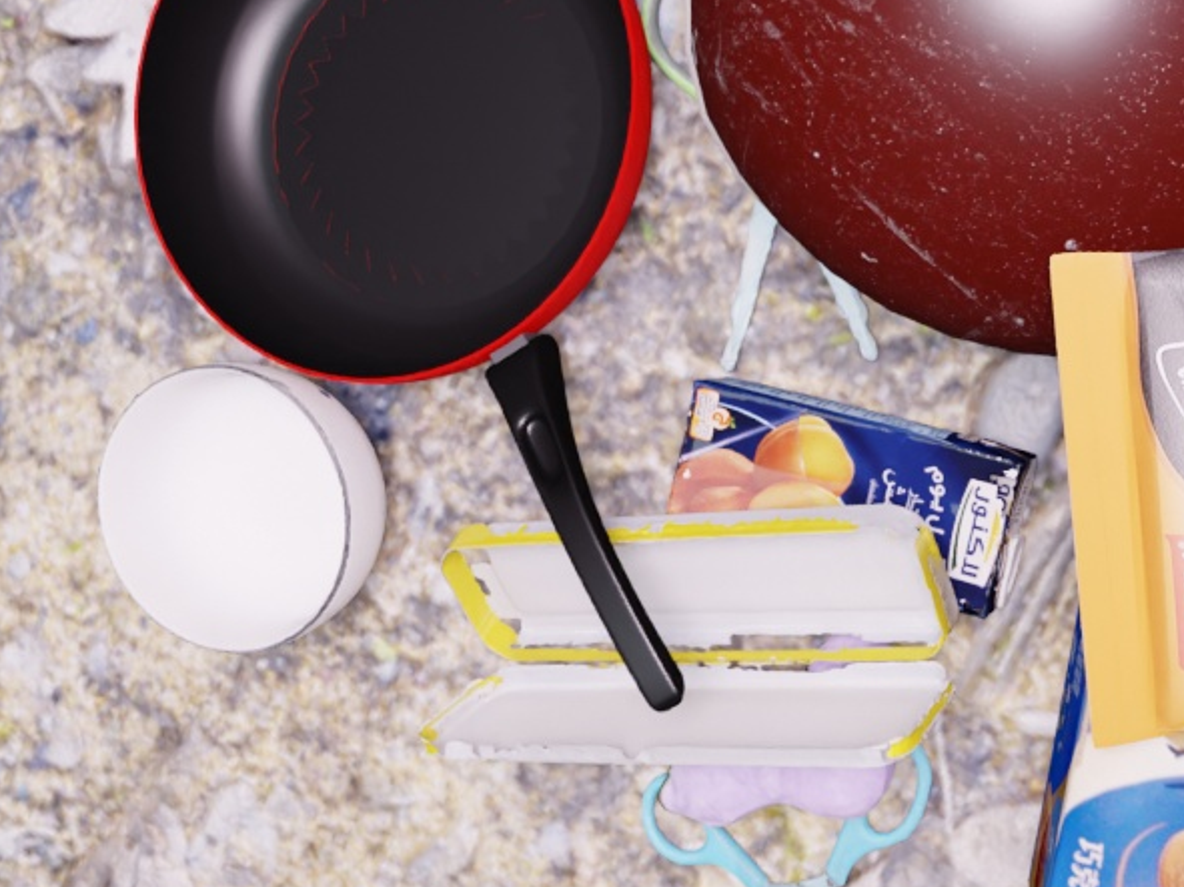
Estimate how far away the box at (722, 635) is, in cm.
67.3
